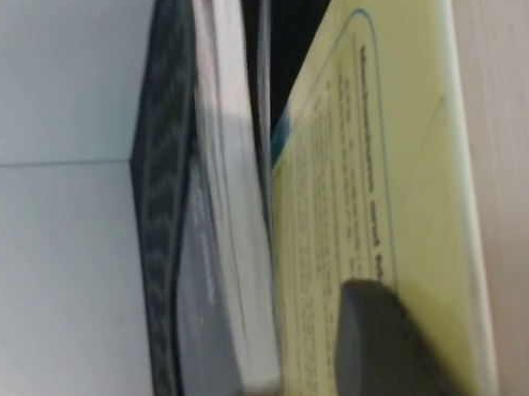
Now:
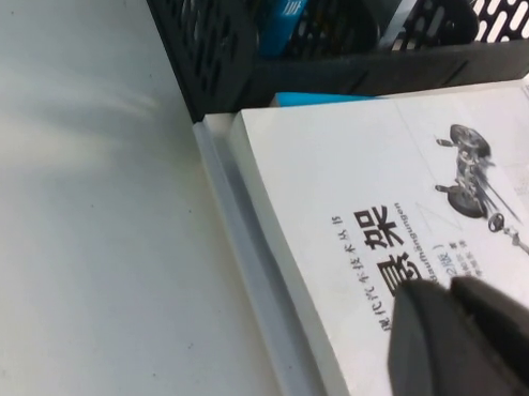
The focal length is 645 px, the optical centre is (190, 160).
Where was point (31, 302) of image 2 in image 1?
out of view
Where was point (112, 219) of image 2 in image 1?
out of view
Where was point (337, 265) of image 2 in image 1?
out of view
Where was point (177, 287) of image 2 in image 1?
out of view
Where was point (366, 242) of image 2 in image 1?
out of view
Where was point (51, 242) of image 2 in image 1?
out of view
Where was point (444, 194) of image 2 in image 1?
out of view
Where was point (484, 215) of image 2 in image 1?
out of view
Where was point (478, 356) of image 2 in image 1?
on the gripper
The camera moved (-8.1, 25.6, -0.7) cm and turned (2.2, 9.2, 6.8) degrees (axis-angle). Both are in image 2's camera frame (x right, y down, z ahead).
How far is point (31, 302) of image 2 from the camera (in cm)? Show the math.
Match in image 1: out of view, so can't triangulate
Depth ≈ 34.4 cm
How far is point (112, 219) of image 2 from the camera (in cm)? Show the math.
Match in image 1: out of view, so can't triangulate
Depth ≈ 38.6 cm
